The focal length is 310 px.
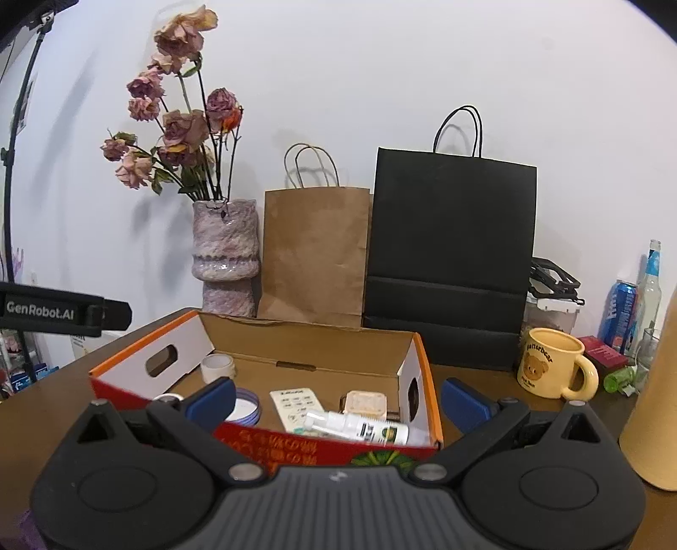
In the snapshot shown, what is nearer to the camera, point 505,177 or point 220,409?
point 220,409

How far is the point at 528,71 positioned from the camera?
0.392m

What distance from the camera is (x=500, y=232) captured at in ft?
1.324

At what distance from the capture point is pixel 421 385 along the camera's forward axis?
0.297 metres

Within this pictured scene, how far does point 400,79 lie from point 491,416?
593 millimetres

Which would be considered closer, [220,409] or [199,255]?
[220,409]

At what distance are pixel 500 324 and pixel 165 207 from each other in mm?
758

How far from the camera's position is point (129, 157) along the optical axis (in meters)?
0.410

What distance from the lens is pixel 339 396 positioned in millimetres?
374

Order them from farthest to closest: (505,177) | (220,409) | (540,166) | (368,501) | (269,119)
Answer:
(269,119) > (540,166) > (505,177) > (220,409) > (368,501)

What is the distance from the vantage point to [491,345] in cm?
44.2

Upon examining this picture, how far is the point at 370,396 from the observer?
31.8 cm

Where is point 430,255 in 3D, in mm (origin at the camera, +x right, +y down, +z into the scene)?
(132, -73, 441)

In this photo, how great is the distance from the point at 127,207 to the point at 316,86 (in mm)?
591

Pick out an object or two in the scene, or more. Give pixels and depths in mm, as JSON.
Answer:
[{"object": "yellow mug", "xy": [552, 363], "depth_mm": 349}, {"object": "white bottle", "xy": [360, 426], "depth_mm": 267}, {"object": "remote", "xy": [295, 405], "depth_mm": 310}, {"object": "orange-rimmed cardboard box", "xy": [418, 345], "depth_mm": 360}]

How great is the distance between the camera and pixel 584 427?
66 millimetres

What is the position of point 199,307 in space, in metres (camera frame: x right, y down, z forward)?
(-0.337, 0.003, 0.703)

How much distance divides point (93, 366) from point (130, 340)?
105 millimetres
